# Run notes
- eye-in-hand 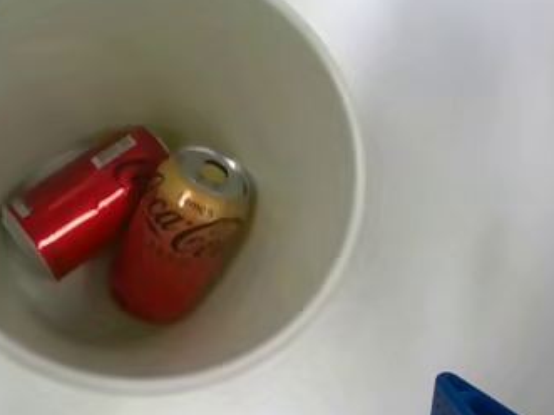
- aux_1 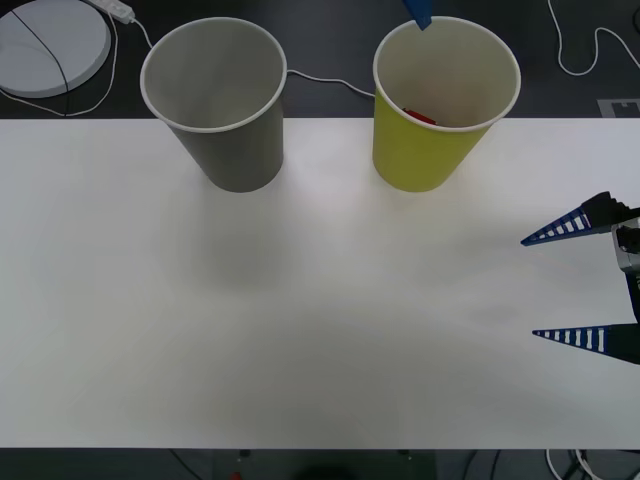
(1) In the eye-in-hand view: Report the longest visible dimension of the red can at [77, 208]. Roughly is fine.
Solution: The longest side of the red can at [77, 208] is approximately 116 mm.
